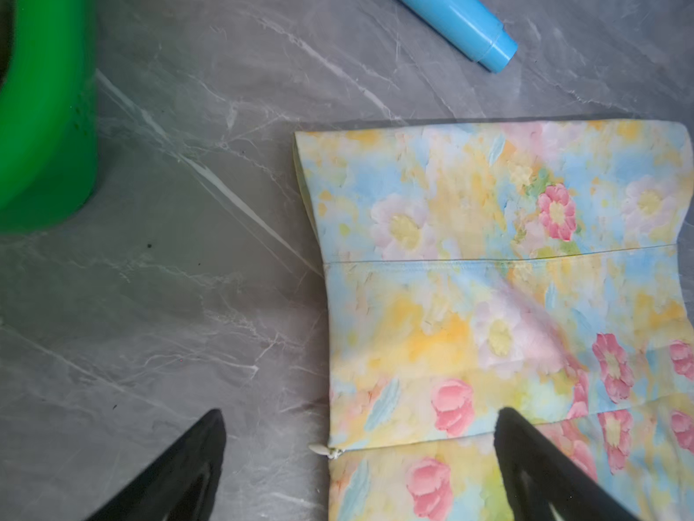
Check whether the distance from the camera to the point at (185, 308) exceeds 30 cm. No
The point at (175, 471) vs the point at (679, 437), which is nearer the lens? The point at (175, 471)
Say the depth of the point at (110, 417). 16 cm
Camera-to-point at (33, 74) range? 9 cm
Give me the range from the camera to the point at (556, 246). 25 cm
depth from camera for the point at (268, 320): 19 cm
